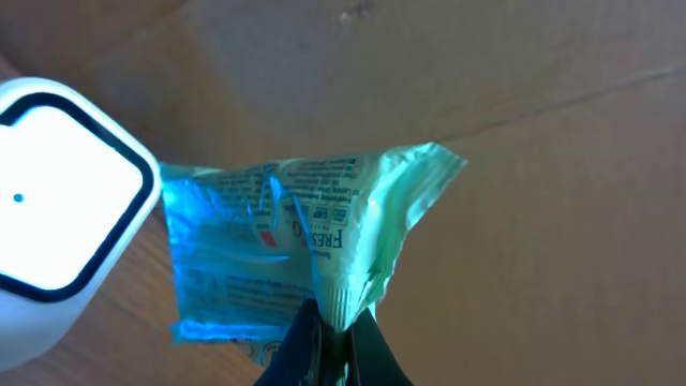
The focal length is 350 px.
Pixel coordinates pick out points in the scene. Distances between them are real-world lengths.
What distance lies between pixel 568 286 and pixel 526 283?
3.6 cm

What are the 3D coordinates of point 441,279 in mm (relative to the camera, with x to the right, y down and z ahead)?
(92, 80, 317)

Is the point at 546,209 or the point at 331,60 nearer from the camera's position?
the point at 331,60

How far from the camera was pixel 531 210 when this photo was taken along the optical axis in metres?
0.266

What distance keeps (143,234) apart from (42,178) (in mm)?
128

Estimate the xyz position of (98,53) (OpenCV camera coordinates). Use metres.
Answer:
(-0.163, -0.093, 0.232)

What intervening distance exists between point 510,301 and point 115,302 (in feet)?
1.083

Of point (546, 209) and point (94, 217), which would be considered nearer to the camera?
point (94, 217)

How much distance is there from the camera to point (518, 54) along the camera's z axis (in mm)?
204

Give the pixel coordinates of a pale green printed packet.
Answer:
(310, 232)

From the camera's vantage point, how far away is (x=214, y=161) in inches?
10.57

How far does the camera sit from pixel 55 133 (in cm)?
16.3

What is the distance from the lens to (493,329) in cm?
34.6

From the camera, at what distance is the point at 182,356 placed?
0.281m

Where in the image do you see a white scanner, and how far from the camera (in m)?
(59,219), 0.163 m

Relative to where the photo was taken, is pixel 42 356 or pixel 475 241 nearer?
pixel 42 356

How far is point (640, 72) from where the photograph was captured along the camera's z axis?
0.664ft

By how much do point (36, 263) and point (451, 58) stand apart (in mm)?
239

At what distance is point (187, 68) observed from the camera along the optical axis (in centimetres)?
23.2
